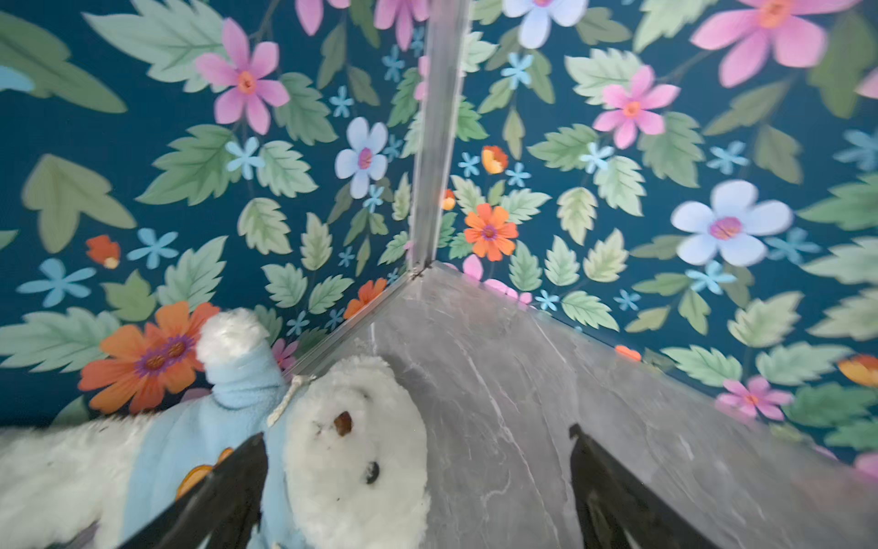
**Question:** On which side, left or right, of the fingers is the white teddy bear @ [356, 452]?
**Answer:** left

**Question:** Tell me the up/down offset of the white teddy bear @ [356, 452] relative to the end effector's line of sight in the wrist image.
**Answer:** down by 10.2 cm

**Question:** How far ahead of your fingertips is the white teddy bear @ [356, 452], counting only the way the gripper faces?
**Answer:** 7.1 cm

